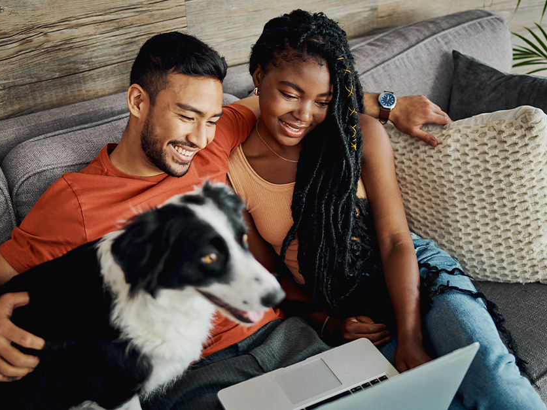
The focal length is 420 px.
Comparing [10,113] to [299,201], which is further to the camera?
[10,113]

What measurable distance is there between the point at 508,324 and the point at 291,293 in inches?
26.7

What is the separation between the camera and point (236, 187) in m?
1.12

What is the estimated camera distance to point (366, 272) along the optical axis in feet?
3.82

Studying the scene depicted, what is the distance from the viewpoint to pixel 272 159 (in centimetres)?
117

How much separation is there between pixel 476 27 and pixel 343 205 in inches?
57.0

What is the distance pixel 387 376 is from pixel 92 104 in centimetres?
116

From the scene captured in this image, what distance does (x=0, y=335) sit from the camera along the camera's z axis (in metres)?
0.65

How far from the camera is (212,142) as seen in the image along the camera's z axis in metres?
1.08

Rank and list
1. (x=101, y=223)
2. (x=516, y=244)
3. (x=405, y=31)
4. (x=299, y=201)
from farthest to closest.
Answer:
1. (x=405, y=31)
2. (x=516, y=244)
3. (x=299, y=201)
4. (x=101, y=223)

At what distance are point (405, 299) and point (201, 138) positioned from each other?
650 mm

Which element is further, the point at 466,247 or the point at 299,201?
the point at 466,247

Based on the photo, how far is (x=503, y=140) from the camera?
3.96 ft

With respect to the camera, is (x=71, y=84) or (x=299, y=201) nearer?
(x=299, y=201)

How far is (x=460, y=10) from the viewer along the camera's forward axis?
7.93ft

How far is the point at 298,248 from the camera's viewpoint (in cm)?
107

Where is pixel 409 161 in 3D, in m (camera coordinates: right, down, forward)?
(0.45, -0.14, 1.36)

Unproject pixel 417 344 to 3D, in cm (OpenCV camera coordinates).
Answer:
(35, 34, 101)

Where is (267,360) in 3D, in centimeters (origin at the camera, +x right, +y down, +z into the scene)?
(-1, 36, 95)

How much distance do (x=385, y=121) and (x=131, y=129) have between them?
0.84m

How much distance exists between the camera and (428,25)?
1902 mm

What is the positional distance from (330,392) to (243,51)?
1.45 m

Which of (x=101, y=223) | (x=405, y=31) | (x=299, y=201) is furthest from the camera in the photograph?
(x=405, y=31)
